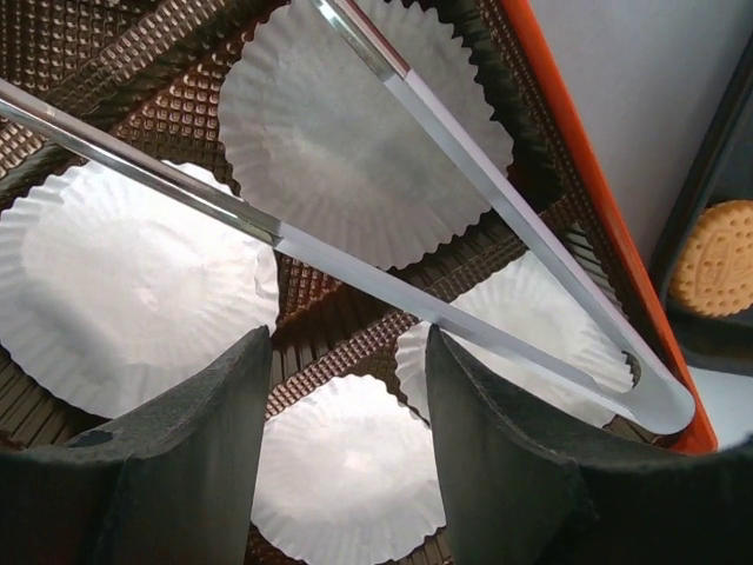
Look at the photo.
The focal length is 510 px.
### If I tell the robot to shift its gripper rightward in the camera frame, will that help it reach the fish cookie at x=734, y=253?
yes

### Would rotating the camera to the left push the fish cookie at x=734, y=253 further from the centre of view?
yes

